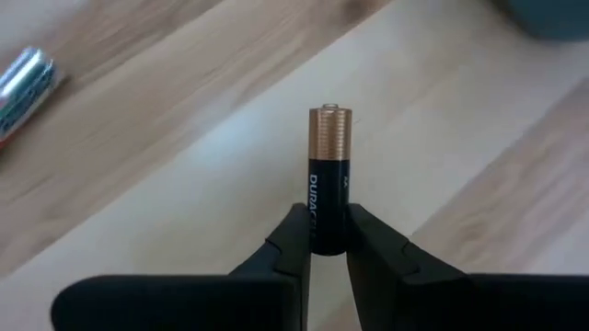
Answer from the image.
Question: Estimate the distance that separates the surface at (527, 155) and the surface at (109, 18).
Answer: about 18.9 cm

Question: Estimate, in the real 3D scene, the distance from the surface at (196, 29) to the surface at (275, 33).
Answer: about 3.3 cm

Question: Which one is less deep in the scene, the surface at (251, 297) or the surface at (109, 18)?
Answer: the surface at (251, 297)

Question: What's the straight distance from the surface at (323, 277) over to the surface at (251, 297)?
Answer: about 9.3 cm

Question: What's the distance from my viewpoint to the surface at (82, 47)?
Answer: about 11.9 cm

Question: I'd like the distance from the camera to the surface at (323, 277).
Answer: about 12.1 cm

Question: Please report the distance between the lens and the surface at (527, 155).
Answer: about 13.3 cm

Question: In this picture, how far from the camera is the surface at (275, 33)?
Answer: about 12.7 cm

